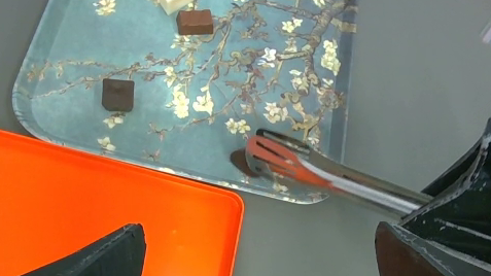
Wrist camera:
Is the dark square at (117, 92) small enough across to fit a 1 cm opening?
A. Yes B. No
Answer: B. No
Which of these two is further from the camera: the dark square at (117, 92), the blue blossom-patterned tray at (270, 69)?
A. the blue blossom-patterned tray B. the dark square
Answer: A. the blue blossom-patterned tray
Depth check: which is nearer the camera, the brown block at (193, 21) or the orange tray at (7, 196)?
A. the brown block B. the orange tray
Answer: B. the orange tray
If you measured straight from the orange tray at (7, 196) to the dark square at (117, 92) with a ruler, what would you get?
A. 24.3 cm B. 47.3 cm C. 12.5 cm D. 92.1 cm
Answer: C. 12.5 cm
